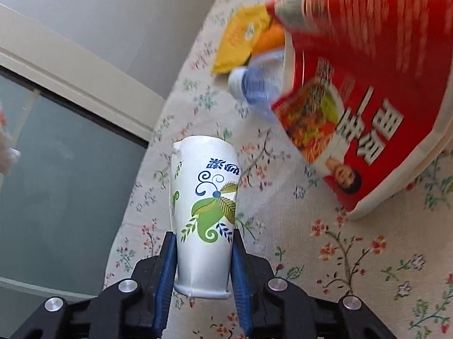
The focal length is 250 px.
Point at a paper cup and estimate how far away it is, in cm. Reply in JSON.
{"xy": [204, 184], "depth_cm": 11.0}
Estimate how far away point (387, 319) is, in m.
0.096
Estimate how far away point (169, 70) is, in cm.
51.2
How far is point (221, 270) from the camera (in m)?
0.097
